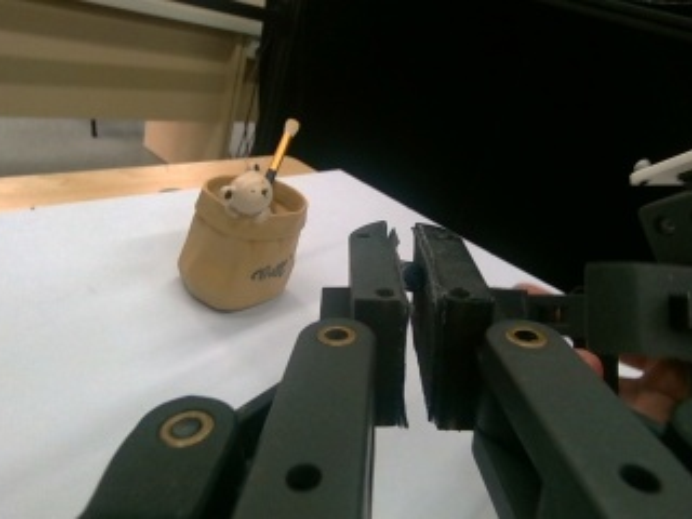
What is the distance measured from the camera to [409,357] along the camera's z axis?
1.137 ft

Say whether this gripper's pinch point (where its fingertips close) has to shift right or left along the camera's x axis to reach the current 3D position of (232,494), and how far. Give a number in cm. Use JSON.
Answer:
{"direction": "left", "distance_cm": 2.6}

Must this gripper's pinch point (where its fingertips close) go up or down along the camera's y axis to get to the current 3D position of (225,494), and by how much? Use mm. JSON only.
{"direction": "down", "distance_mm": 21}

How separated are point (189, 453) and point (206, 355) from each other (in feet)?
0.82

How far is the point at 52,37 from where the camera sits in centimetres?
133.0

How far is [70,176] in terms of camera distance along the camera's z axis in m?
0.48

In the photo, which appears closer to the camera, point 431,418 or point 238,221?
point 431,418

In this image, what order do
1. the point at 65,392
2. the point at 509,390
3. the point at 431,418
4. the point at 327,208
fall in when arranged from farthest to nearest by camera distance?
1. the point at 327,208
2. the point at 65,392
3. the point at 431,418
4. the point at 509,390

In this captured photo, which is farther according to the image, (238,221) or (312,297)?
(312,297)

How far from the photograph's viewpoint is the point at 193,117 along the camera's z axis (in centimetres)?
178.6

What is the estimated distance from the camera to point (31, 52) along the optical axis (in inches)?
51.75

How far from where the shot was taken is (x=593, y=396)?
0.06m

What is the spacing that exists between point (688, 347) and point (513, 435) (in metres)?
0.07

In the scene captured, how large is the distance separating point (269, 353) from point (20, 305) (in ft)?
0.50

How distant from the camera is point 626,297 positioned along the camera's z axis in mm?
114

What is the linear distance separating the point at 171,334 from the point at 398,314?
0.25m

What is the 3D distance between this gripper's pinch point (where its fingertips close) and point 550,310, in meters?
0.07

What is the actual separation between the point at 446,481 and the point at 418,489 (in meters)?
0.02

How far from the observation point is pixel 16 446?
0.21 meters

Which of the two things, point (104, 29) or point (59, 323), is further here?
point (104, 29)

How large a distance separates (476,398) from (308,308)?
0.940 ft

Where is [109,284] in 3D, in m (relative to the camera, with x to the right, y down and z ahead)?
(-0.163, 0.017, 0.324)

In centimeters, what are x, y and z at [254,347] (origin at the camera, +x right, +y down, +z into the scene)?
(-6.0, 5.8, 31.1)

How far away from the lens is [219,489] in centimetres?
5.3

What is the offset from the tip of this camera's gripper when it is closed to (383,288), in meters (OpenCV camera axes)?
(-0.005, -0.001, -0.028)

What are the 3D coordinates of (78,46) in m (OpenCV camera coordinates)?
(-0.791, -0.632, 1.387)

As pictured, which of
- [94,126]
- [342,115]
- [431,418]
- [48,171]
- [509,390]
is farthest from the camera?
[94,126]
